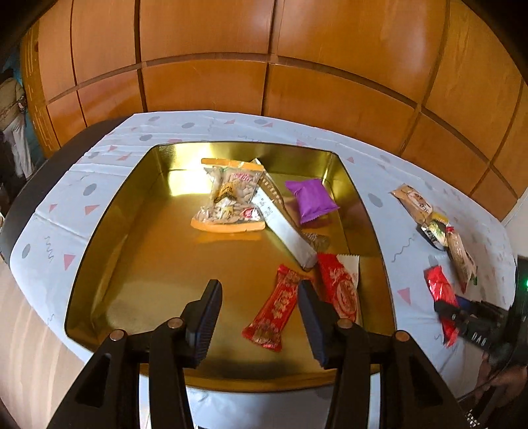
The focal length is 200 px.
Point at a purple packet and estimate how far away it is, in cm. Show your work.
Location: (312, 200)
Edge pixels: (305, 179), (320, 217)
Size in pixels = √((320 - 305)² + (217 - 179)²) = 41 px
Actual size ≈ 5.1 cm
Depth = focal length × actual size / size in pixels = 200 × 5.1 / 41 = 24.9 cm
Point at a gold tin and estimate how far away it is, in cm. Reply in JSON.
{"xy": [158, 251], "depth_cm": 20.6}
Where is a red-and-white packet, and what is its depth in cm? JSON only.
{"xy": [343, 287], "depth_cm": 17.6}
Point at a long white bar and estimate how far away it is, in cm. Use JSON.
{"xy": [284, 224], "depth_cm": 21.6}
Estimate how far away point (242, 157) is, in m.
0.280
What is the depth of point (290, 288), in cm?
17.7
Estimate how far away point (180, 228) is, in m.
0.228
